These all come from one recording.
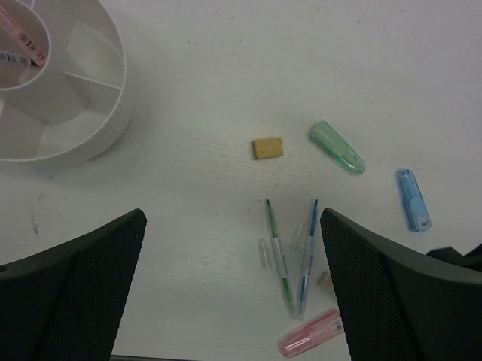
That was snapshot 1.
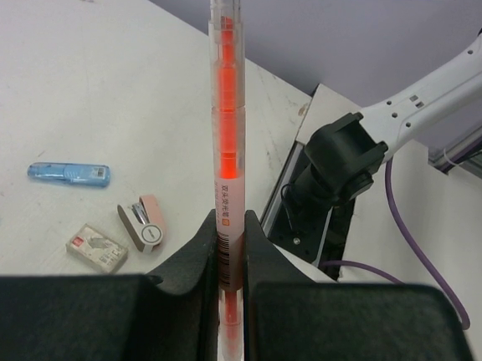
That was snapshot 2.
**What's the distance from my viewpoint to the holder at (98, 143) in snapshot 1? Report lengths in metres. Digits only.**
0.241

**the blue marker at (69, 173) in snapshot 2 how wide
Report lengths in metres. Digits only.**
0.025

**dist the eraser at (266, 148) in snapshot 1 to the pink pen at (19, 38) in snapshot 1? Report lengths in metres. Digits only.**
0.234

